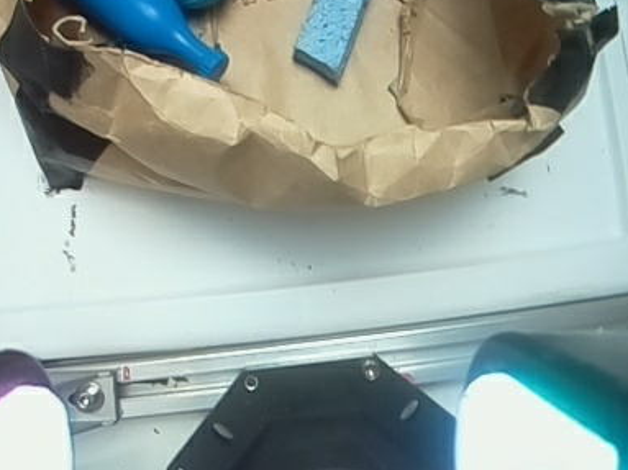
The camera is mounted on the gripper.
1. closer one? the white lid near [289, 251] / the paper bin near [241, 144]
paper bin
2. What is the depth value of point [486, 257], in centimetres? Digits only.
30.8
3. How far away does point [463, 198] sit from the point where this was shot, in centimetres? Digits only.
30.7
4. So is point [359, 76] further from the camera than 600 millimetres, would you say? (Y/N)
N
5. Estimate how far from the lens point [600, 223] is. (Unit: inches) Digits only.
12.4
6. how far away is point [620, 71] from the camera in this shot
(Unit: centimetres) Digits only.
31.7
